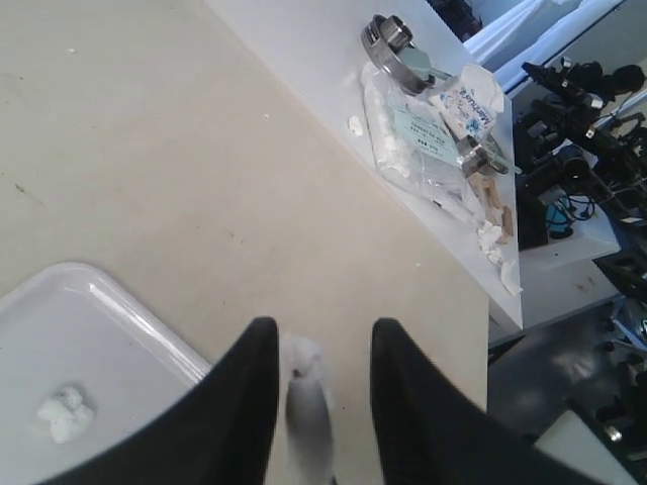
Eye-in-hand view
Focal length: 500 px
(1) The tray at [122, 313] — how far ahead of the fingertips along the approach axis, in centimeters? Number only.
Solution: 21.4
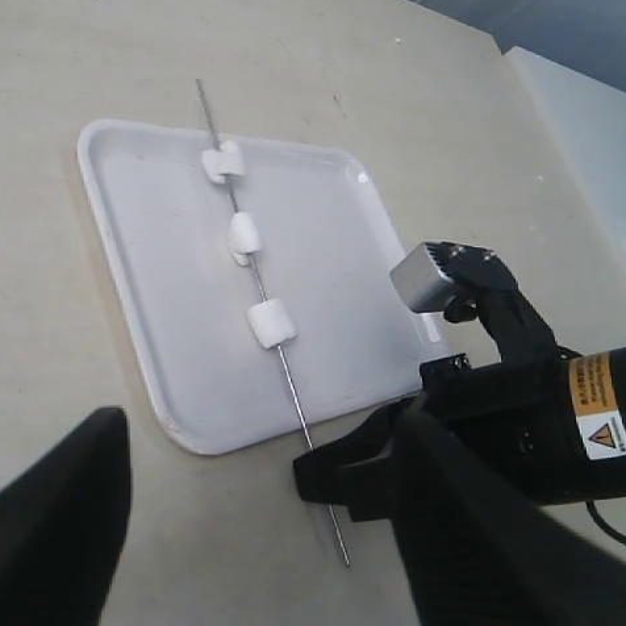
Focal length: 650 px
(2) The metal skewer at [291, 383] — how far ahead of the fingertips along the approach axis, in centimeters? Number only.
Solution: 22.6
